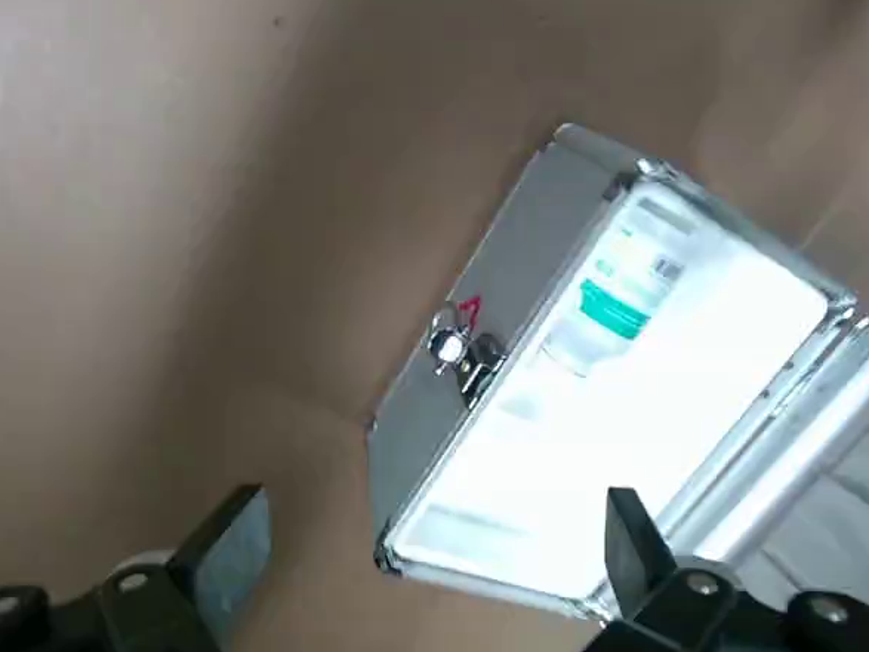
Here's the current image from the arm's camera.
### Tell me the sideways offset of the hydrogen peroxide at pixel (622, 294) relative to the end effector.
That's 0.075m right.

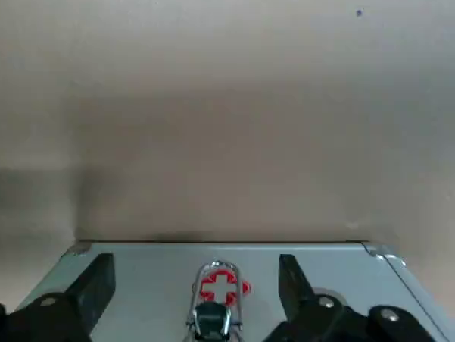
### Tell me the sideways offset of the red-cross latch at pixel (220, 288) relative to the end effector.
That's 0.012m right.

